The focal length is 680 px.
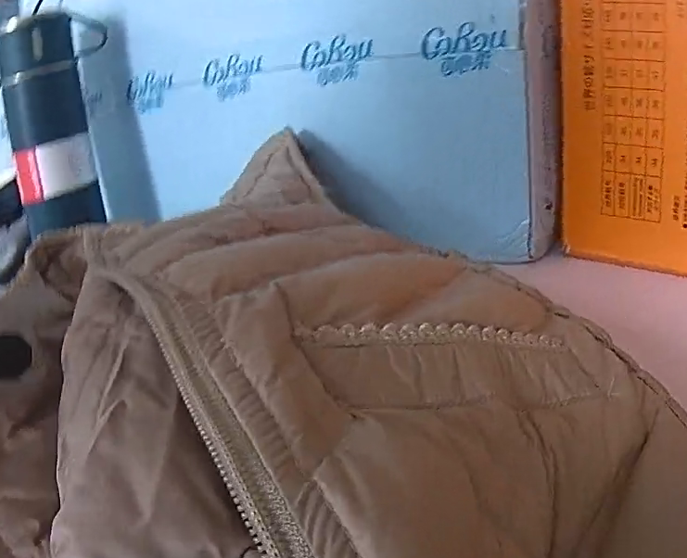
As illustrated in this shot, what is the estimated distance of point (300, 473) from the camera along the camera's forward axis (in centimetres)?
9.4

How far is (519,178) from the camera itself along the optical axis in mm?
437

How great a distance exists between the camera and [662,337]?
12.06 inches

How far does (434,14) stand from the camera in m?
0.426

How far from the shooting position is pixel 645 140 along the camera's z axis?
411 mm

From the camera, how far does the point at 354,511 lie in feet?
0.293

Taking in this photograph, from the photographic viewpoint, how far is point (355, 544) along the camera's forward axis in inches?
3.42

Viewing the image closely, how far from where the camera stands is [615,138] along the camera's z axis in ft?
1.392

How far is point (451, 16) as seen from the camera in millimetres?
422
